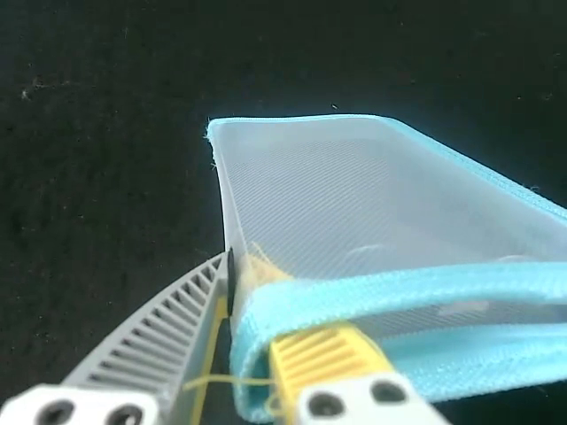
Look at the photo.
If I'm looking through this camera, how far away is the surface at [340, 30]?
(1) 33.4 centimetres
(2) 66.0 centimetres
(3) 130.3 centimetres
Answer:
1
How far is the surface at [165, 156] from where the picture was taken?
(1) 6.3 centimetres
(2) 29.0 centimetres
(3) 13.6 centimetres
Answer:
2
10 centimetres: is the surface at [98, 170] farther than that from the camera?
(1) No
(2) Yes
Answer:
2
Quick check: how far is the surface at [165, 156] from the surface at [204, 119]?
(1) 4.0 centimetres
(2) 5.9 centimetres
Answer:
1
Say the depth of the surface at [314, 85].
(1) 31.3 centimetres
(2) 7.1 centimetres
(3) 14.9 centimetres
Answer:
1
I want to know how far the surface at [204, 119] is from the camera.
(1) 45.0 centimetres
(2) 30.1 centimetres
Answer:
2
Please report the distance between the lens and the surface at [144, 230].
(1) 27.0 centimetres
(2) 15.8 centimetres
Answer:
1
